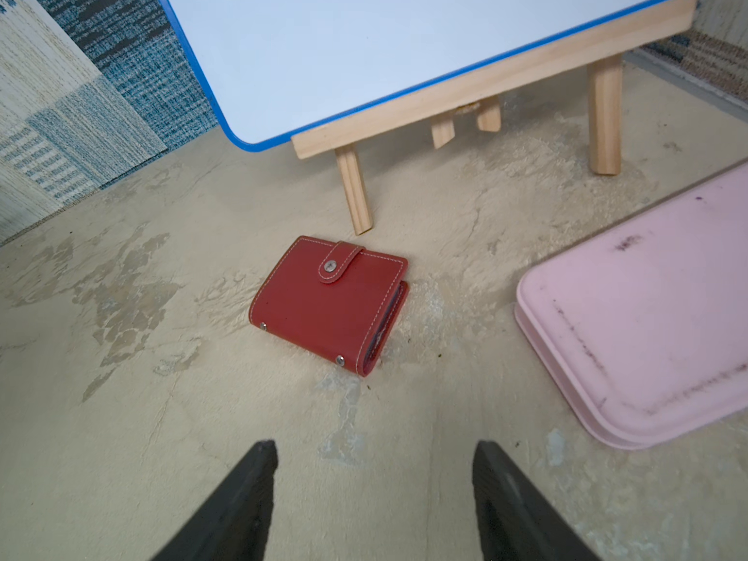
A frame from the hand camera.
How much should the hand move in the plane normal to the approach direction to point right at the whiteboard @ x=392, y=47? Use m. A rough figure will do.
0.01 m to the right; 0.11 m up
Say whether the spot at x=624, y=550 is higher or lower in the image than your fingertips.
Lower
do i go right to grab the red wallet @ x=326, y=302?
No
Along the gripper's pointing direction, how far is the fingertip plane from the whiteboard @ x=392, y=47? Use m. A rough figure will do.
0.17 m
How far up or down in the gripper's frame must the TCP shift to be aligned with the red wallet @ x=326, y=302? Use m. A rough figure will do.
0.03 m down
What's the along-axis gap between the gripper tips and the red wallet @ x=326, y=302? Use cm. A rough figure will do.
14 cm
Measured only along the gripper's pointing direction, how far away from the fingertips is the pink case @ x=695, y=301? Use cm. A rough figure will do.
7 cm
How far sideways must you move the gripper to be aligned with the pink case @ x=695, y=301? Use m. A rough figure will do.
0.15 m to the right
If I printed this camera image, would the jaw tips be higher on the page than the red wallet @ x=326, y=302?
No
